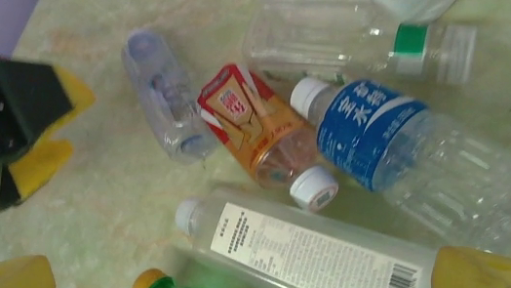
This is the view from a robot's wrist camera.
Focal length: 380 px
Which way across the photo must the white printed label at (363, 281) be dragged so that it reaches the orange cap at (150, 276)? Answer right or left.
left
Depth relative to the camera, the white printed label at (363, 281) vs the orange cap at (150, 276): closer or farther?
closer
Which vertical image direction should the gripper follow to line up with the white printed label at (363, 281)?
down
